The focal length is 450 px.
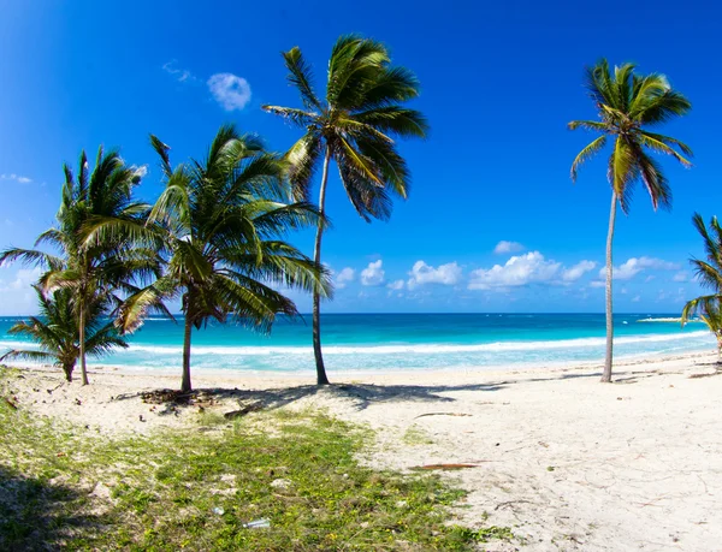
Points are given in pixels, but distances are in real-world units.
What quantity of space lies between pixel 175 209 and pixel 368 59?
6333 millimetres

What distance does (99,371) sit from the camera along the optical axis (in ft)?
67.2

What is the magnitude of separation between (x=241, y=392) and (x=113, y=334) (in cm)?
480

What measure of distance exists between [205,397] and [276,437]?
2.92 m

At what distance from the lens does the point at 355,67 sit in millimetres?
11148

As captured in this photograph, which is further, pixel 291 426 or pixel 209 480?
pixel 291 426

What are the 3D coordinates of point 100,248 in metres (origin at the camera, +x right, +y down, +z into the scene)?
(-5.51, -0.59, 9.45)

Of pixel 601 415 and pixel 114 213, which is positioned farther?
pixel 114 213

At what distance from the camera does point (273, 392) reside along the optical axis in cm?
977

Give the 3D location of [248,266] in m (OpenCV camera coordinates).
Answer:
(-2.27, -0.19, 9.02)

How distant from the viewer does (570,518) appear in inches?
152

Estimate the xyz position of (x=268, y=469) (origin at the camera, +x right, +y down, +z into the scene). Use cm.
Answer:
(-104, 219, 505)

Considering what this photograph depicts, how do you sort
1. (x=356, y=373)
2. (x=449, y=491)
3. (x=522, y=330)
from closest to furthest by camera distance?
(x=449, y=491), (x=356, y=373), (x=522, y=330)

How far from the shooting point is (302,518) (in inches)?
152

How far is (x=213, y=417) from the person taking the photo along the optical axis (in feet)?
24.7

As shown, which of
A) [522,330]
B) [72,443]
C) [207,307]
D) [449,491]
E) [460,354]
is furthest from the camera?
[522,330]

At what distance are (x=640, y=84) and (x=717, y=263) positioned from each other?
703cm

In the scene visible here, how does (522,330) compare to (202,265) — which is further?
(522,330)

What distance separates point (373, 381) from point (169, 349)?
22.0m

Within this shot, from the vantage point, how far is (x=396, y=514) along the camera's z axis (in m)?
3.92

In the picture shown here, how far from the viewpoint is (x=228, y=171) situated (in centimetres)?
919

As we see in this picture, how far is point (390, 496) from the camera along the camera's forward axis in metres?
4.32

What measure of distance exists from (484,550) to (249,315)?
6468mm
